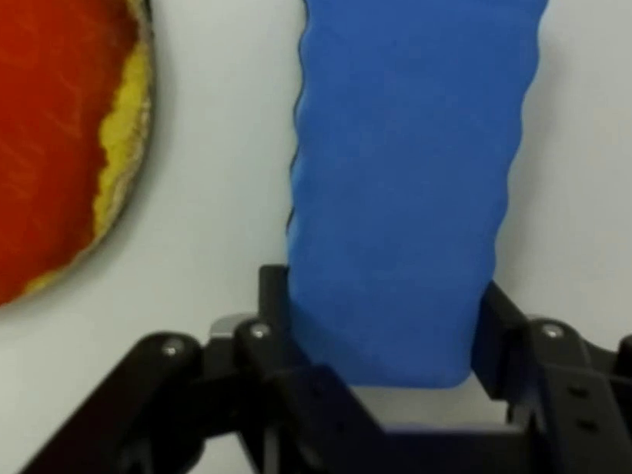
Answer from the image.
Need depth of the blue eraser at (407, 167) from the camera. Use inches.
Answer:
5.5 inches
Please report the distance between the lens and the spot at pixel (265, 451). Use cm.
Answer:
10.7 centimeters
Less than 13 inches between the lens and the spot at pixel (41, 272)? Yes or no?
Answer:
Yes
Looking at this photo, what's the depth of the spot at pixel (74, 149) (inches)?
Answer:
5.5 inches
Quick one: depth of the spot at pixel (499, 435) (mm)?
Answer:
97 millimeters
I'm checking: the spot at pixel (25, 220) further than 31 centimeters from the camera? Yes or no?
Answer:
No
